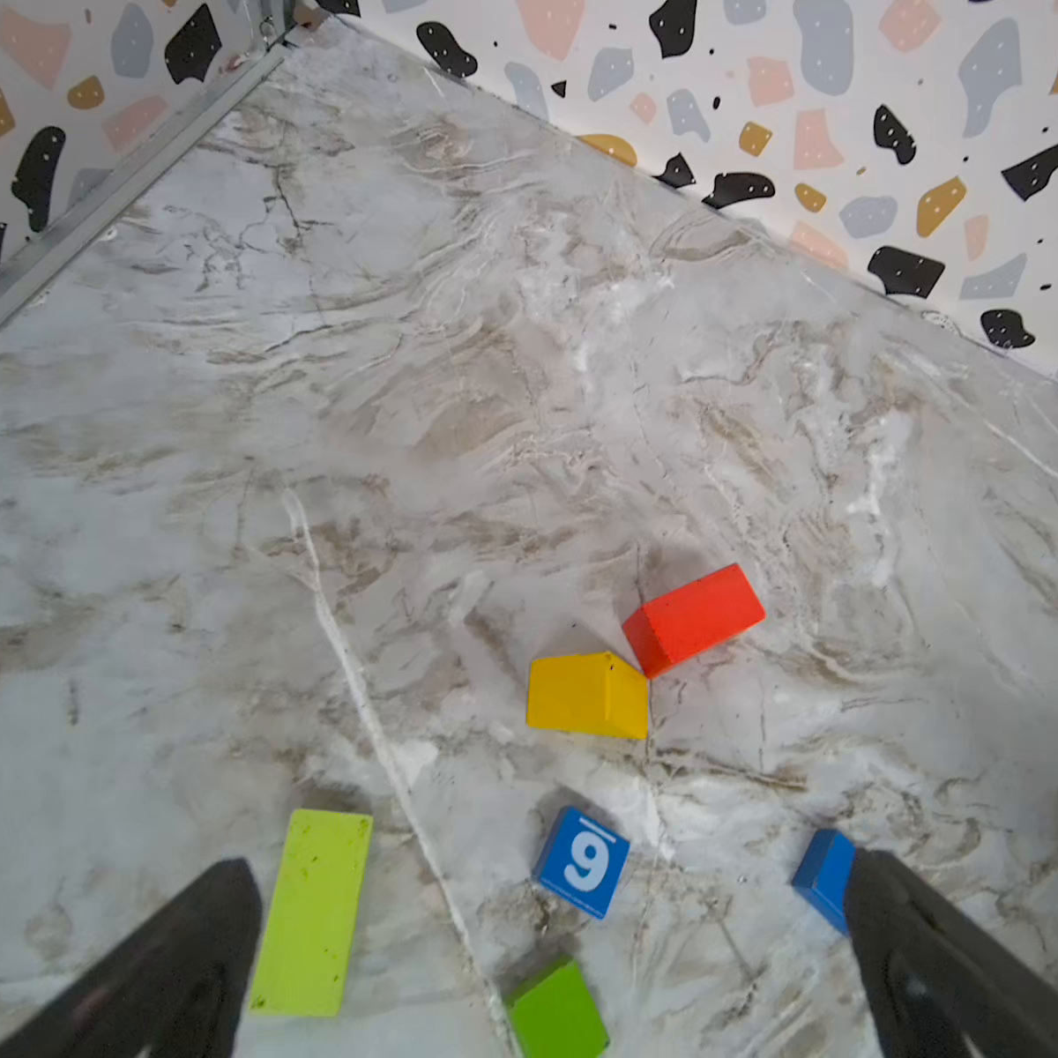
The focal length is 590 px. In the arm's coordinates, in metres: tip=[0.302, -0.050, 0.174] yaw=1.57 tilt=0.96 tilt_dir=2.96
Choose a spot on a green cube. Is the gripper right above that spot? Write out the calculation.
Green cube: at (552, 1011)
Going straight down, the gripper lands at: (445, 888)
Error right in the image: about 0.041 m
Error up in the image: about -0.037 m
Image right, in the arm's axes = (cos(yaw), sin(yaw)) = (cos(1.57), sin(1.57)) = (0.001, 1.000)
Image up, in the arm's axes = (-sin(yaw), cos(yaw)) = (-1.000, 0.001)
Move = error right * image right + error up * image up = 0.041 * (0.001, 1.000) + (-0.037) * (-1.000, 0.001) = (0.037, 0.041) m
New position = tip + move = (0.302, -0.050) + (0.037, 0.041) = (0.339, -0.009) m
Length of the move = sqrt(0.037^2 + 0.041^2) = 0.055 m
Lined up (within 0.02 m)? 0.055 >= 0.02, so no
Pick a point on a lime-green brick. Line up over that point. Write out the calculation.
Lime-green brick: at (316, 890)
Going straight down, the gripper lands at: (445, 888)
Error right in the image: about -0.048 m
Error up in the image: about 0.000 m
Image right, in the arm's axes = (cos(yaw), sin(yaw)) = (cos(1.57), sin(1.57)) = (0.001, 1.000)
Image up, in the arm's axes = (-sin(yaw), cos(yaw)) = (-1.000, 0.001)
Move = error right * image right + error up * image up = -0.048 * (0.001, 1.000) + 0.000 * (-1.000, 0.001) = (0.000, -0.048) m
New position = tip + move = (0.302, -0.050) + (0.000, -0.048) = (0.302, -0.098) m
Length of the move = sqrt(0.000^2 + (-0.048)^2) = 0.048 m
Already lined up (within 0.02 m)? 0.048 >= 0.02, so no
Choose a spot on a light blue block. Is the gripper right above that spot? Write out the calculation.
Light blue block: at (581, 861)
Going straight down, the gripper lands at: (445, 888)
Error right in the image: about 0.052 m
Error up in the image: about 0.009 m
Image right, in the arm's axes = (cos(yaw), sin(yaw)) = (cos(1.57), sin(1.57)) = (0.001, 1.000)
Image up, in the arm's axes = (-sin(yaw), cos(yaw)) = (-1.000, 0.001)
Move = error right * image right + error up * image up = 0.052 * (0.001, 1.000) + 0.009 * (-1.000, 0.001) = (-0.009, 0.052) m
New position = tip + move = (0.302, -0.050) + (-0.009, 0.052) = (0.293, 0.002) m
Length of the move = sqrt((-0.009)^2 + 0.052^2) = 0.053 m
Lined up (within 0.02 m)? 0.053 >= 0.02, so no
